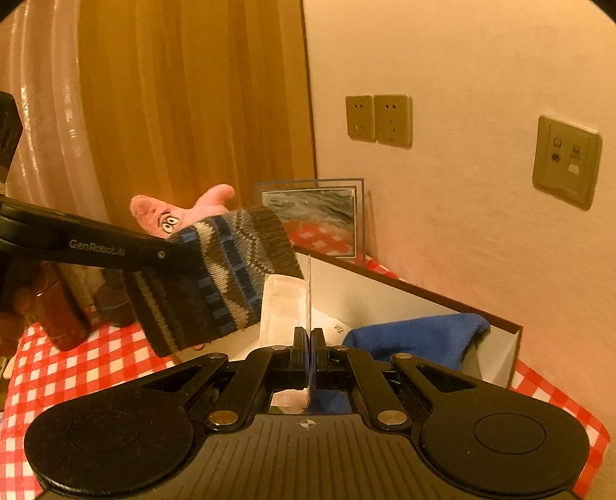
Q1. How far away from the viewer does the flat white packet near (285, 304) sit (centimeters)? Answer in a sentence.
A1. Measured from the camera, the flat white packet near (285, 304) is 16.0 cm away.

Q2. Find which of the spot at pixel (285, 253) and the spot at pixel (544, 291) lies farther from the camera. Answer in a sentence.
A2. Of the spot at pixel (285, 253) and the spot at pixel (544, 291), the camera is farther from the spot at pixel (544, 291).

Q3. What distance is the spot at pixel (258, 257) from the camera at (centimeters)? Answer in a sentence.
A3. The spot at pixel (258, 257) appears at a camera distance of 22.5 cm.

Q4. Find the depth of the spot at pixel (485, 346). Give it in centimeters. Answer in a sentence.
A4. In camera coordinates, the spot at pixel (485, 346) has a depth of 27.8 cm.

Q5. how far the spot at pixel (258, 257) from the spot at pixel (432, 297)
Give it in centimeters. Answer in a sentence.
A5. The vector from the spot at pixel (258, 257) to the spot at pixel (432, 297) has a length of 20.5 cm.

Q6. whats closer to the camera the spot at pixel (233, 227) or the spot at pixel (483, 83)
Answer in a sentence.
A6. In this photo, of the spot at pixel (233, 227) and the spot at pixel (483, 83), the one closer to the camera is the spot at pixel (233, 227).

